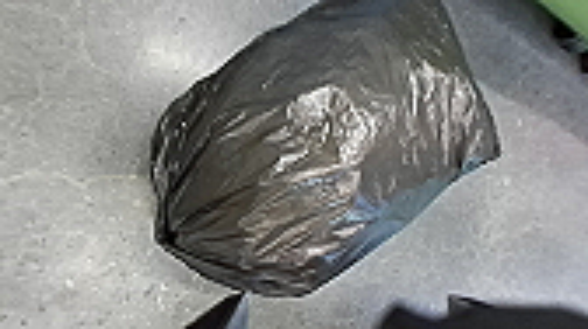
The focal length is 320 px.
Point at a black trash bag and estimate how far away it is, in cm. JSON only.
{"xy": [313, 141], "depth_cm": 23.1}
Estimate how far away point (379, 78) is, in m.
0.254
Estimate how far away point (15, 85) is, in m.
0.341
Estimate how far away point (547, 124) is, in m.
0.771
